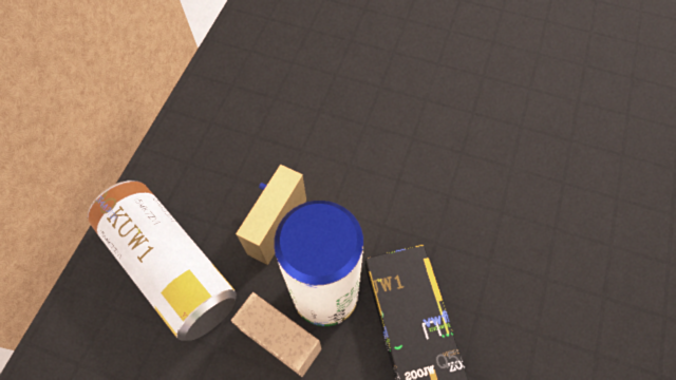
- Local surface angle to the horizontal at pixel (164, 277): 12°
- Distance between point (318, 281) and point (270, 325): 3.8 inches
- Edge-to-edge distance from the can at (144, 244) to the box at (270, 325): 0.5 inches
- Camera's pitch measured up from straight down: 26°
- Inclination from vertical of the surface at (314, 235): 90°
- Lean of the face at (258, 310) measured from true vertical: 90°
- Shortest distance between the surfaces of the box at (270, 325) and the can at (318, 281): 0.4 inches
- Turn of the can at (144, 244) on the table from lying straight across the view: 47°
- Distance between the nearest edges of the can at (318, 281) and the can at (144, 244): 1.7 inches
